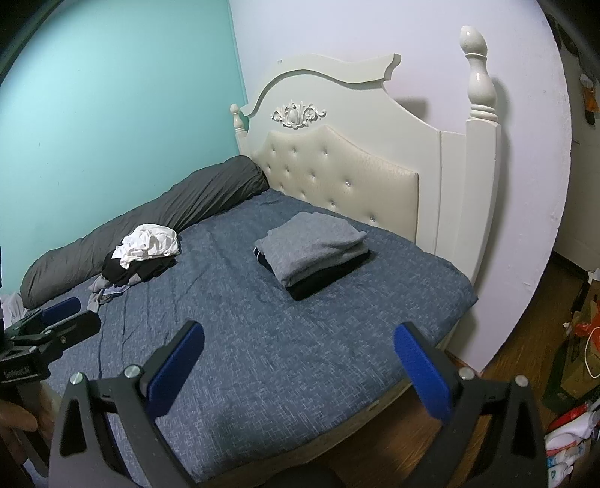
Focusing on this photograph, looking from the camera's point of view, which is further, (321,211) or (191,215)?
(191,215)

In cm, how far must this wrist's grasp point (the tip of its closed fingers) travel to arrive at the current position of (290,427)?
29.0

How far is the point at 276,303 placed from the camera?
1.809 ft

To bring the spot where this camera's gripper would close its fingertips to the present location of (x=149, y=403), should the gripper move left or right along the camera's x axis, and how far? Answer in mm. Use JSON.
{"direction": "left", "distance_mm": 52}

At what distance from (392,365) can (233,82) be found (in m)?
1.720

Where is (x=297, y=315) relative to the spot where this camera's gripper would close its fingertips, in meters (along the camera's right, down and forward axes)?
(-0.002, 0.100, 0.372)

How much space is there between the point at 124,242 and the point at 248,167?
2.518 feet

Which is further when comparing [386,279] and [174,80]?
[174,80]

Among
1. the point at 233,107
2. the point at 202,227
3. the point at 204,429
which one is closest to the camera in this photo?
the point at 204,429

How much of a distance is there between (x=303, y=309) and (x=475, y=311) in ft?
1.834

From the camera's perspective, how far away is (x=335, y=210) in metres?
0.840

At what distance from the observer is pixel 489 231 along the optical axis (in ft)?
1.280

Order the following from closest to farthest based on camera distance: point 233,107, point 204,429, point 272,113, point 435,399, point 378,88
point 435,399 → point 204,429 → point 378,88 → point 272,113 → point 233,107

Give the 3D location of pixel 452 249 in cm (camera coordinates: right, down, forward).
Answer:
(39.5, -1.3, 49.0)

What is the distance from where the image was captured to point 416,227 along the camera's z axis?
571 mm

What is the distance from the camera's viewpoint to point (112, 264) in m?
0.734

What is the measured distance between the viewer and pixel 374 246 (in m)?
0.619

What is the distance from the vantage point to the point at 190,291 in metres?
0.673

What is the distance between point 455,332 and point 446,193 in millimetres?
528

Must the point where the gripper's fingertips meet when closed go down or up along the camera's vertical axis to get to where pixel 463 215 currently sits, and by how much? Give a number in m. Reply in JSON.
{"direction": "up", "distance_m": 0.125}

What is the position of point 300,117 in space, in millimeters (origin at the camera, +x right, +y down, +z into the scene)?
(9, -523, 760)

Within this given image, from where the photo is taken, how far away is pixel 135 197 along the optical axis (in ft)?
3.814

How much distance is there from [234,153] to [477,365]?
5.878 feet

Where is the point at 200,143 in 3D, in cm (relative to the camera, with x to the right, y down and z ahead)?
(-63.7, -73.3, 128.0)

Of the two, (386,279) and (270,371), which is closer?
(270,371)

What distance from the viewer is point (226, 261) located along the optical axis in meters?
0.782

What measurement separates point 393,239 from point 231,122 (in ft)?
4.358
